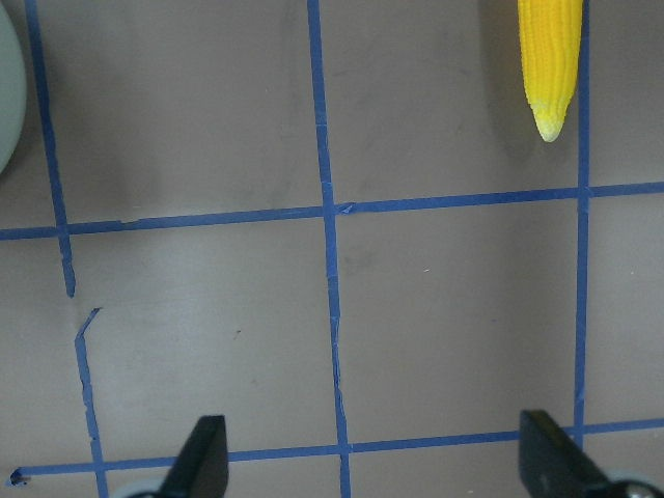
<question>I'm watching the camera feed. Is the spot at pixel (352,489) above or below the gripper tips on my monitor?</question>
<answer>below</answer>
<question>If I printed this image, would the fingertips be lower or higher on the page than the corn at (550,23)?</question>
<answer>lower</answer>
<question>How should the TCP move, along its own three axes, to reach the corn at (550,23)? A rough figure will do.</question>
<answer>right: 16 cm, then up: 21 cm, then forward: 25 cm</answer>
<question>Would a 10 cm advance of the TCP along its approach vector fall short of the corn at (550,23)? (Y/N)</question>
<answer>Y</answer>
